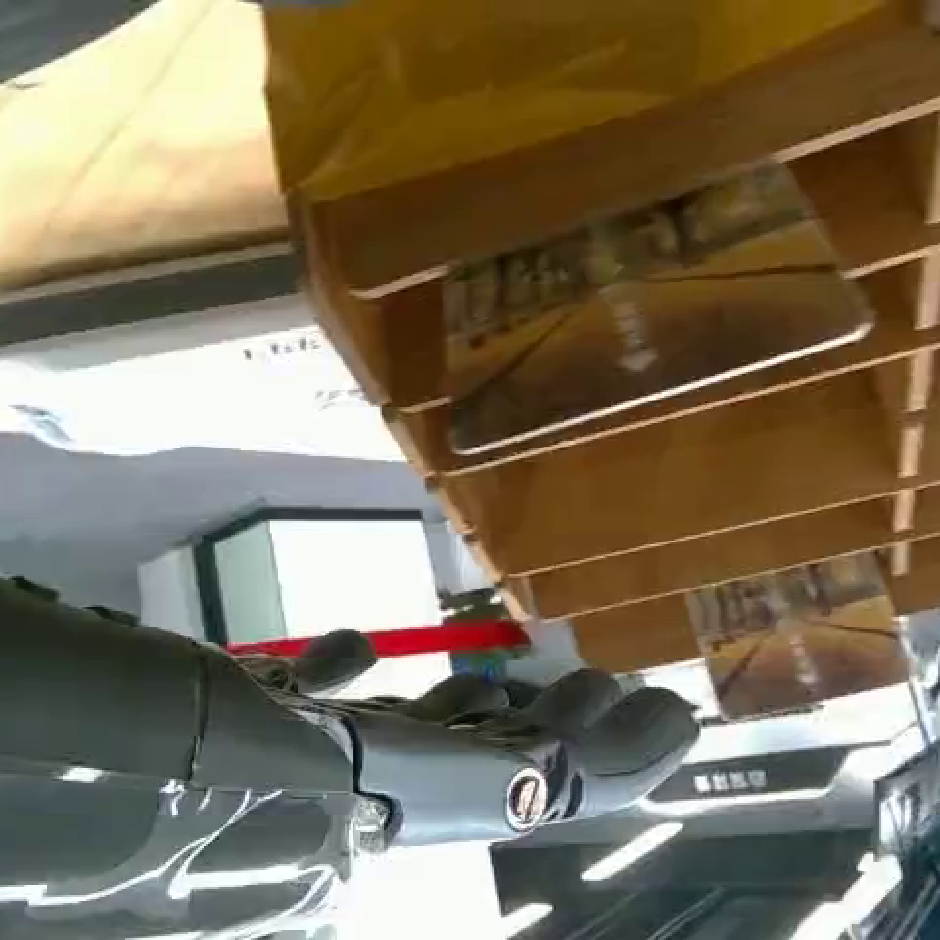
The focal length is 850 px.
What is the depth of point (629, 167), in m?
0.133
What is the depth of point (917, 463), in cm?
19.5
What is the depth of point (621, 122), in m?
0.136
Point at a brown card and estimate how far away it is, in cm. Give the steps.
Pixel: (692, 292)
Edge pixels: (447, 362), (830, 246)
Size in the image = √((830 − 447)² + (362 − 246)²) = 400 px
Real size ≈ 5.5 cm
Distance = focal length × real size / size in the image = 850 × 5.5 / 400 = 11.7 cm
